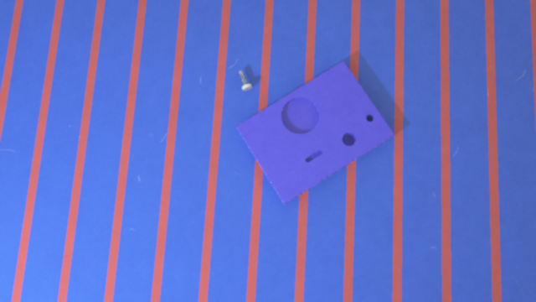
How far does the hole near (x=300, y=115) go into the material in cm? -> about 0.5 cm
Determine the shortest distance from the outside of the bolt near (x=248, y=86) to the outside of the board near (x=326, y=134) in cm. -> about 3.4 cm
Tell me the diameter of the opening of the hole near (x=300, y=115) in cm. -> about 4.5 cm
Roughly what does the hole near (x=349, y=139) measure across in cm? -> about 1.6 cm
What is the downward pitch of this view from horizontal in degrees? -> about 79°
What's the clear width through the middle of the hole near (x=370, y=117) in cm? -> about 0.9 cm
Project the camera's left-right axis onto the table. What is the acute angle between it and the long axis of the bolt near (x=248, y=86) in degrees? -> about 69°
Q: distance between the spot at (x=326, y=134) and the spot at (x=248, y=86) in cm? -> about 11.2 cm
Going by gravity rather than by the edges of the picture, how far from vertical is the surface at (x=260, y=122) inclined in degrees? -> about 90°
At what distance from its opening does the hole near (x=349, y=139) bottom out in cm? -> about 1.2 cm
